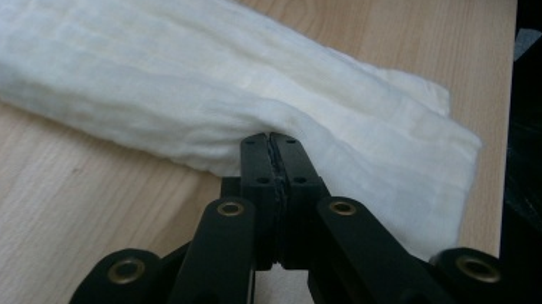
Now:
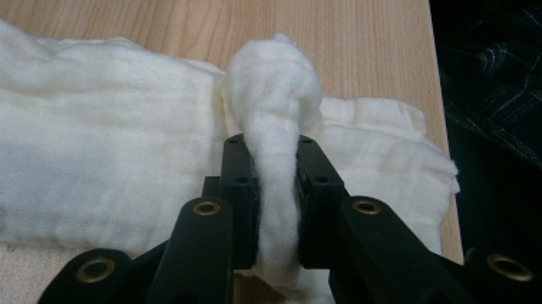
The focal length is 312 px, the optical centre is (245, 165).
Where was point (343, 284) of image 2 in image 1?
on the gripper
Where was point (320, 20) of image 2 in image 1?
[403, 54]
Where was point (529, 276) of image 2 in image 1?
on the gripper
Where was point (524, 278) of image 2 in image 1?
on the gripper
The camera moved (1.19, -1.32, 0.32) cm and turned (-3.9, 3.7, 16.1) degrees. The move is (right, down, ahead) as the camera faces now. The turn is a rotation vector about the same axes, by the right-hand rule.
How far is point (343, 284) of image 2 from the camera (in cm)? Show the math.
In image 1: it moves with the camera, so can't triangulate
Depth ≈ 7.0 cm
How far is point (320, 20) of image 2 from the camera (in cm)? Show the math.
In image 1: (403, 54)
Lens distortion: small
Without the rotation = (403, 54) rotated by (3.9, -3.7, -16.1) degrees = (344, -4)
Shift in x = 344 - 320 = 24 px
Pixels from centre = 344 - 245 = 99 px
Depth = (focal length × move right - pixels from centre × move ahead) / shift = (312 × 1.19 - 99 × 0.32) / 24 = (371.28 - 31.68) / 24 = 339.6 / 24 = 14.2 cm
